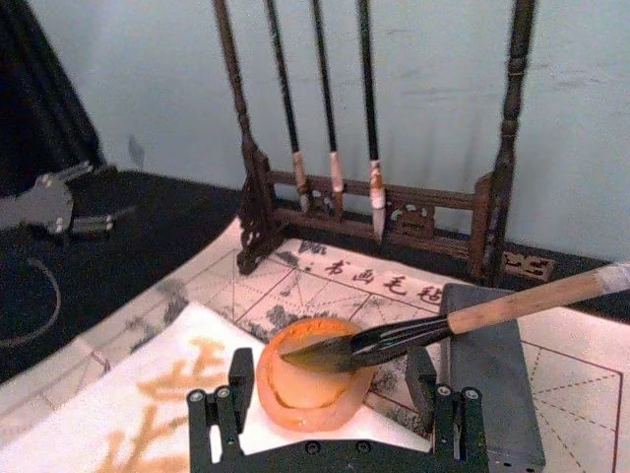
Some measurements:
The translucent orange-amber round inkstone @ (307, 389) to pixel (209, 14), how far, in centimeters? I get 49.8 centimeters.
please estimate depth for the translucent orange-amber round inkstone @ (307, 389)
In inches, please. Approximately 11.4 inches.
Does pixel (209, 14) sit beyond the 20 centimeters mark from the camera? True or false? true
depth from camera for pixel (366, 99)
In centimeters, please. Its depth is about 30.4 centimeters.
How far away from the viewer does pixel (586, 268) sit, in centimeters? Depth: 37.4 centimeters.
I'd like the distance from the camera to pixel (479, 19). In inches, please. It's roughly 13.5 inches from the lens.
